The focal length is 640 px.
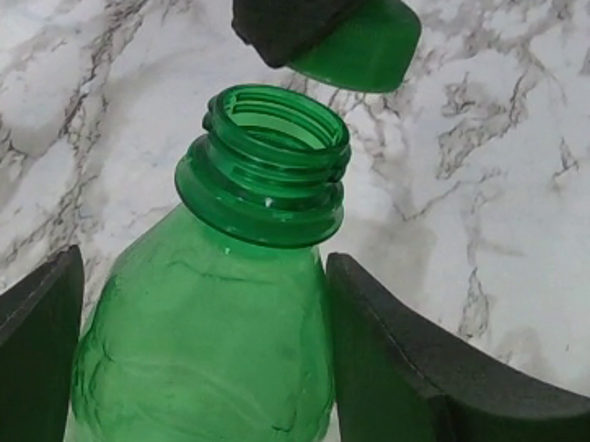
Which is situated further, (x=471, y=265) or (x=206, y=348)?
(x=471, y=265)

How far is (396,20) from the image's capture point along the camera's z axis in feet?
0.366

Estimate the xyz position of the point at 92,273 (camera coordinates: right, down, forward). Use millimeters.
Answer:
(-97, 25, 299)

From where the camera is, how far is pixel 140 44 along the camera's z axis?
369 millimetres

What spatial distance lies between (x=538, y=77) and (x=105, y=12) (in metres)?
0.260

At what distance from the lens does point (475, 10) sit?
1.309 ft

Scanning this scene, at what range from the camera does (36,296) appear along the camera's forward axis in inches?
4.41

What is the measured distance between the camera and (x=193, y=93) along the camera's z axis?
354mm

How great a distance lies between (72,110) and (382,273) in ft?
0.619

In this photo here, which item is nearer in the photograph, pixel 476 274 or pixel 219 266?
pixel 219 266

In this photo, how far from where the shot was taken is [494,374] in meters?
0.085

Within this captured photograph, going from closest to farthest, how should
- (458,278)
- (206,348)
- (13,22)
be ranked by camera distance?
(206,348), (458,278), (13,22)

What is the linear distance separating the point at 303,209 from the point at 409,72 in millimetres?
278

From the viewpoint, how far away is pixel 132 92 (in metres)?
0.352

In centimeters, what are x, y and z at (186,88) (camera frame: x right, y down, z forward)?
(-6.1, -7.5, 35.6)

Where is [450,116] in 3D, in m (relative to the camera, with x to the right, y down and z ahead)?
(0.085, -0.058, 0.358)

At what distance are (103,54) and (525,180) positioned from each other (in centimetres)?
24.5

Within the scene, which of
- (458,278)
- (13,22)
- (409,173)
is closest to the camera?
(458,278)

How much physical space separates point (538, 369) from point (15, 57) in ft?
1.057

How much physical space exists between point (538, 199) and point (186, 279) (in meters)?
0.260

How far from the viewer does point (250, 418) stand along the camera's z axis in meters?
0.121

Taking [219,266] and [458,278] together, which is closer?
[219,266]

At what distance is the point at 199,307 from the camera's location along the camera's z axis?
120 mm
